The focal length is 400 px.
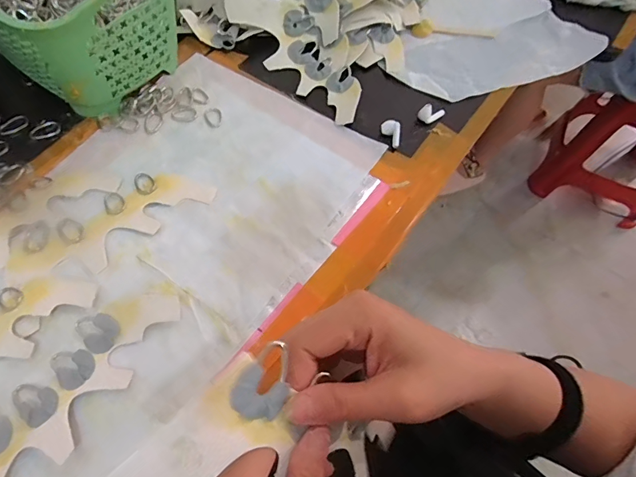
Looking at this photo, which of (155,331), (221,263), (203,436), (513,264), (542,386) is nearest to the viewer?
(203,436)

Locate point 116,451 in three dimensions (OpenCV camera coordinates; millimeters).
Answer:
(-149, 158, 270)

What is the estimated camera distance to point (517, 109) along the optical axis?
142.4 centimetres

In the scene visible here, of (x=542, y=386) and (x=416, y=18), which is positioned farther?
(x=416, y=18)

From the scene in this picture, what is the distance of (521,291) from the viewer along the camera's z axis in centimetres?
119.7

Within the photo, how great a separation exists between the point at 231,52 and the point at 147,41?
0.394 feet

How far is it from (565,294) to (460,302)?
0.974 feet

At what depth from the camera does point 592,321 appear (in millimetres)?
1235

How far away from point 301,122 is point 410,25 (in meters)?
0.222

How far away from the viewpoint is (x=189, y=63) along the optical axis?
1.631 feet

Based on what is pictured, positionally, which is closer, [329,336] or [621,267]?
[329,336]

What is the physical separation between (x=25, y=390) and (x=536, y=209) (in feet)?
4.867

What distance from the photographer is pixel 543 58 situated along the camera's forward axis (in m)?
0.567

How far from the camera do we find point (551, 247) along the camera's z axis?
128.1 centimetres

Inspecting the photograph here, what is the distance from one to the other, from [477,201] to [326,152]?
1.118 metres

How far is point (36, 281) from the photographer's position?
32.3 cm

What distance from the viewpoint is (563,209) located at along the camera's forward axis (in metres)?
1.417

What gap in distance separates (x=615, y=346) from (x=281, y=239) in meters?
1.244

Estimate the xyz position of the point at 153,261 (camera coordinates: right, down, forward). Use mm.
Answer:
(-152, 22, 351)

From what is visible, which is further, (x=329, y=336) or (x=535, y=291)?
(x=535, y=291)

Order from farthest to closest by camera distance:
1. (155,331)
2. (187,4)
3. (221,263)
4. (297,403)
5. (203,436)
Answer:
1. (187,4)
2. (221,263)
3. (155,331)
4. (297,403)
5. (203,436)

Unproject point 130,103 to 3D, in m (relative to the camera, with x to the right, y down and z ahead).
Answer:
(-0.214, -0.151, 0.445)

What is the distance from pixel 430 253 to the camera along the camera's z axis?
132.5 cm
